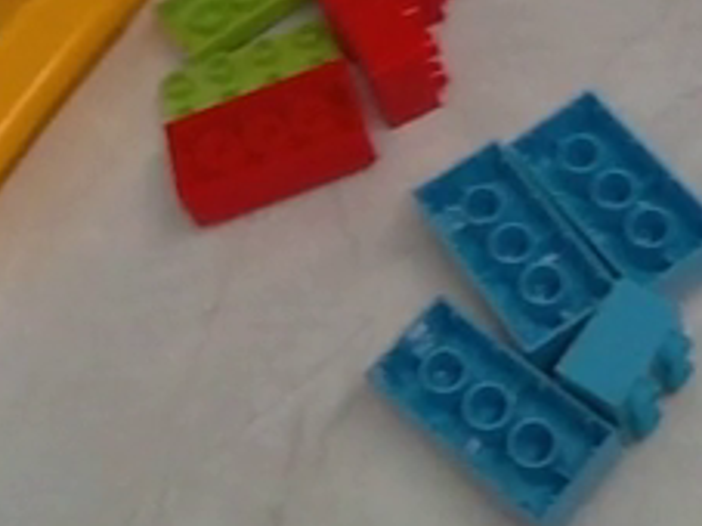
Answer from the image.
**Question:** At a 3 inches opening, is the blue brick at (517, 434) too wide for the gripper fingers?
**Answer:** No.

**Question:** Which way, right or left, should the blue brick at (517, 434) be shifted to be centred horizontally in the image?
**Answer:** left

